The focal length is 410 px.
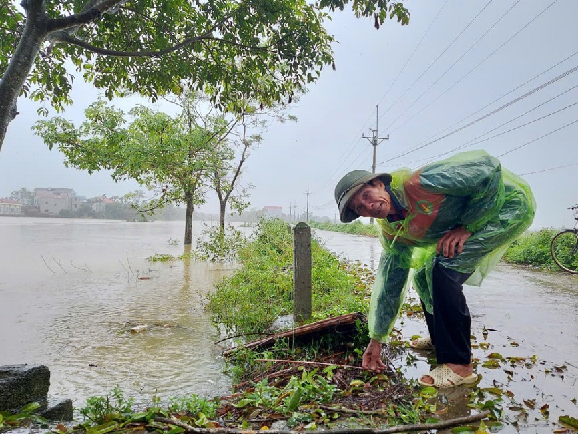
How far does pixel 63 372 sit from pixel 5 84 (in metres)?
1.65

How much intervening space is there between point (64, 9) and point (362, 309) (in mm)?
3182

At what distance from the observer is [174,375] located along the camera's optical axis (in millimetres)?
2356

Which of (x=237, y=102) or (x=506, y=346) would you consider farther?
(x=237, y=102)

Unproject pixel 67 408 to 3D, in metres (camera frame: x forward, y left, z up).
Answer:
(1.68, 0.90, -0.78)

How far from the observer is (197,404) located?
1694mm

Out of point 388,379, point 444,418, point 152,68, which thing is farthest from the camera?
point 152,68

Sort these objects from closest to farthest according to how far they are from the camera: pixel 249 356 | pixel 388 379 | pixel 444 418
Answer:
pixel 444 418
pixel 388 379
pixel 249 356

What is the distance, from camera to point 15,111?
211 cm

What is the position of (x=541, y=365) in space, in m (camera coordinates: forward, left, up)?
(2.12, -1.34, -0.79)

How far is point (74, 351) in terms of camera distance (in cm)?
291

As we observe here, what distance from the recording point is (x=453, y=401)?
5.51ft

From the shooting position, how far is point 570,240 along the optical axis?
18.6ft

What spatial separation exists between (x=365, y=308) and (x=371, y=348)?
920mm

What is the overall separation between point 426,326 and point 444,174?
159cm

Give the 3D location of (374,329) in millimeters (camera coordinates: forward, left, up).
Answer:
(1954, -416, -544)

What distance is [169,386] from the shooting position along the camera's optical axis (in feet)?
7.13

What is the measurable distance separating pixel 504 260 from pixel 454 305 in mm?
6085

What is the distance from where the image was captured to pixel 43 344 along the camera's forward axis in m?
3.15

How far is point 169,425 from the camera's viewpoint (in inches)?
56.7

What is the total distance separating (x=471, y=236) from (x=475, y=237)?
2 cm

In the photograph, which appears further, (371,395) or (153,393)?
(153,393)

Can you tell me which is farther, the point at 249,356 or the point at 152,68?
the point at 152,68
